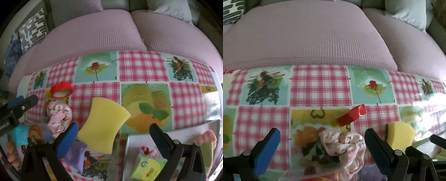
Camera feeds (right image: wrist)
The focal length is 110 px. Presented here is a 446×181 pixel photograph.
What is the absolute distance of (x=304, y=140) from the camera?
0.594ft

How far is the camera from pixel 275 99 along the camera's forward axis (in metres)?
0.202

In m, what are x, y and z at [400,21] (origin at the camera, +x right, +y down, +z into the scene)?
(0.427, -0.436, 0.515)

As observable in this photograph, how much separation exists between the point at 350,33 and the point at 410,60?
256 mm

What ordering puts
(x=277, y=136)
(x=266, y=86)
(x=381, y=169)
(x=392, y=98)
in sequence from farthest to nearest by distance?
(x=392, y=98) > (x=266, y=86) > (x=277, y=136) > (x=381, y=169)

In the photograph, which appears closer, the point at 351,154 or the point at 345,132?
the point at 351,154

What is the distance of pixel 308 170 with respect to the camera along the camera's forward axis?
0.520 ft

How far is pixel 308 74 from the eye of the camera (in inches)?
9.39

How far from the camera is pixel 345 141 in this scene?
0.168 m

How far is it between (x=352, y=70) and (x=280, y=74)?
16.6cm

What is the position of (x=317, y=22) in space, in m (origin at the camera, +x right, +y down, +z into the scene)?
(-0.052, -0.243, 0.344)

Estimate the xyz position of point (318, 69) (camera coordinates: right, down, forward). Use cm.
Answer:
(-3.4, -4.6, 24.8)

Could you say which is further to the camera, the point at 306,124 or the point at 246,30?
the point at 246,30

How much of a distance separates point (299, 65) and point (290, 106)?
103mm

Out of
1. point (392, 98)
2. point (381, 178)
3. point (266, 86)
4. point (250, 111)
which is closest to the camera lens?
point (381, 178)

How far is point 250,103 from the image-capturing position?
18.7 centimetres

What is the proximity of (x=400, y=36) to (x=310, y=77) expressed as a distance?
47.8 cm

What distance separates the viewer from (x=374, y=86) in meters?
0.255

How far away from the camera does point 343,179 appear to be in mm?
116

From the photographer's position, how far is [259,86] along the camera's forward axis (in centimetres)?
20.7

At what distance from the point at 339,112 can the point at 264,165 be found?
168 mm

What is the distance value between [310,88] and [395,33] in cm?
49.1

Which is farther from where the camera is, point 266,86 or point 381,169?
point 266,86
